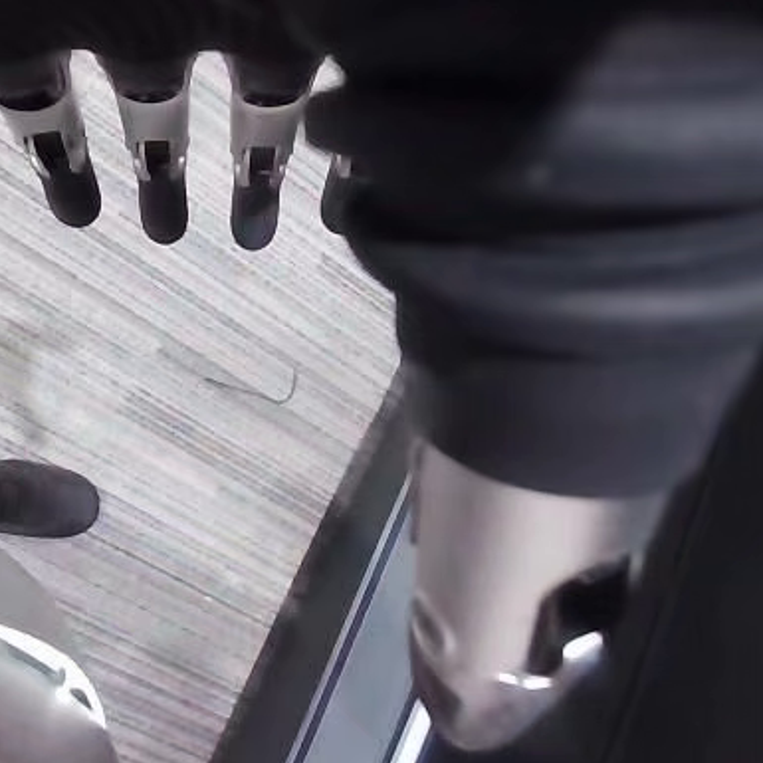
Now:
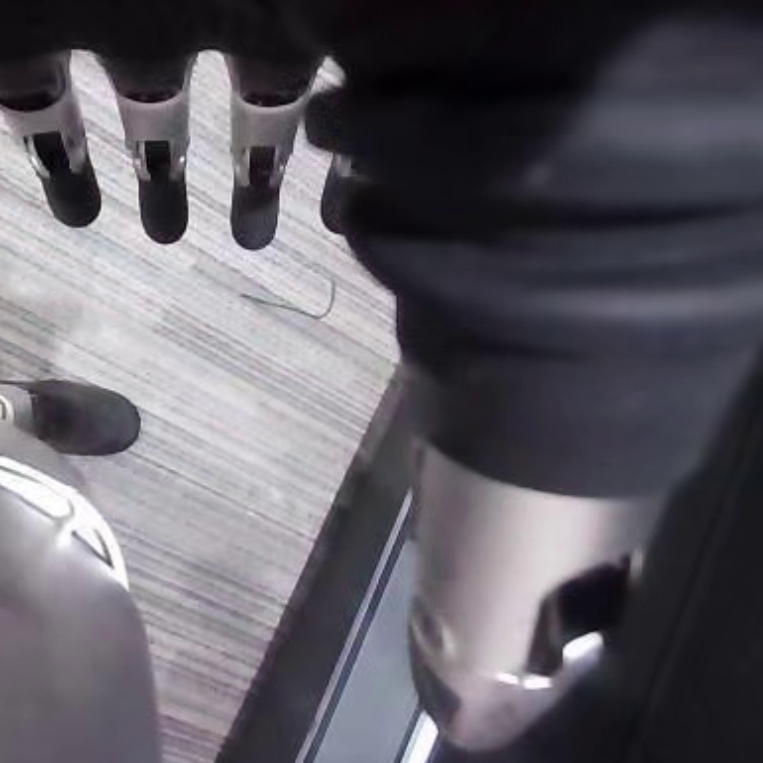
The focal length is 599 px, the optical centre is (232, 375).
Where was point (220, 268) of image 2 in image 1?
[186, 352]
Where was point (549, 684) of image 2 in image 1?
on the gripper
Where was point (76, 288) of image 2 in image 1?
[43, 369]
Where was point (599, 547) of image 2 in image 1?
on the gripper
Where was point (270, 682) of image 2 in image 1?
out of view
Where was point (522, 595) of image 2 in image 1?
on the gripper
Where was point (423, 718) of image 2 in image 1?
out of view
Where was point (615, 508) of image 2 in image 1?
on the gripper
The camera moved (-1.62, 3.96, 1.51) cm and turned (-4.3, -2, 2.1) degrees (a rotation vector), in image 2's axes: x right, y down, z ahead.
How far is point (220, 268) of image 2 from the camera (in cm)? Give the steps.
Match in image 1: (186, 352)
Lens distortion: small
Without the rotation = (186, 352) rotated by (4.3, 2, -2.1) degrees = (205, 308)
Shift in y = 308 - 268 = 40 px
Pixels from centre = 308 - 375 = -67 px
Depth = (focal length × move down - pixels from centre × move ahead) / shift = (599 × 3.96 - (-67) × 1.51) / 40 = (2372.04 - (-101.17)) / 40 = 2473.21 / 40 = 61.8 cm
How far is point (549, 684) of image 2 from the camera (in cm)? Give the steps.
Match in image 1: it moves with the camera, so can't triangulate
Depth by eye ≈ 8.4 cm
